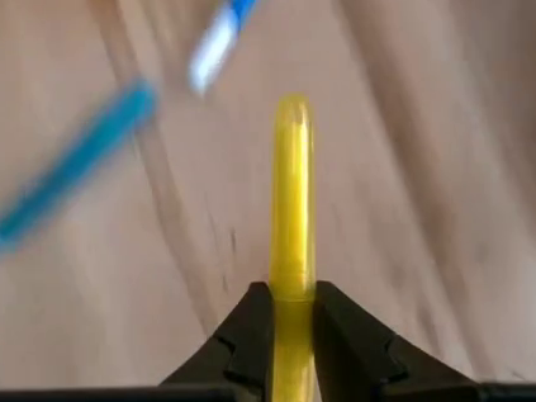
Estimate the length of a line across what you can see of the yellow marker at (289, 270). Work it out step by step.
Real size ≈ 1.1 cm
Opposite edges: (269, 270), (314, 270)
Apparent size = 314 - 269 = 45 px
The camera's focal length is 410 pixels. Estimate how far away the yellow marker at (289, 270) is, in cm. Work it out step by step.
Depth = focal length × real size / apparent size = 410 × 1.1 / 45 = 10.0 cm
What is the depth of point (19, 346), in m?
0.155
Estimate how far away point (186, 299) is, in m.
0.159
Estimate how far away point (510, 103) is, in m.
0.171
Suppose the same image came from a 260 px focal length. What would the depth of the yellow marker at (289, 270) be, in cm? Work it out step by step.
Depth = focal length × real size / apparent size = 260 × 1.1 / 45 = 6.4 cm
